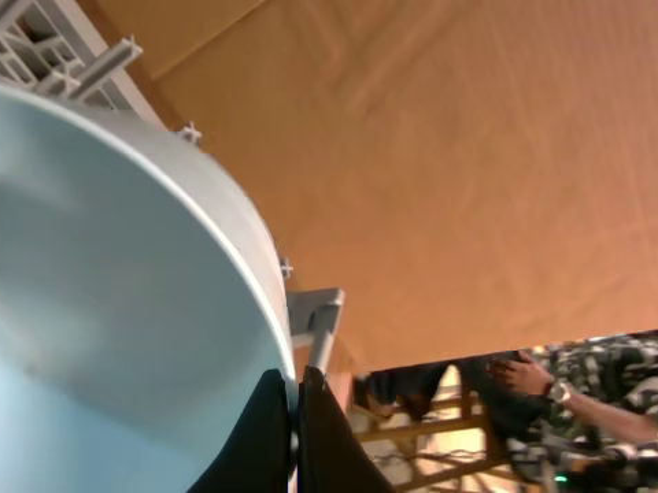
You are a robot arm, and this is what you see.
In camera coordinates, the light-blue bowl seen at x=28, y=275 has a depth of 0.124 m.
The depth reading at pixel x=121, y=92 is 0.283 m.
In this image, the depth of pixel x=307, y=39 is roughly 0.324 m.
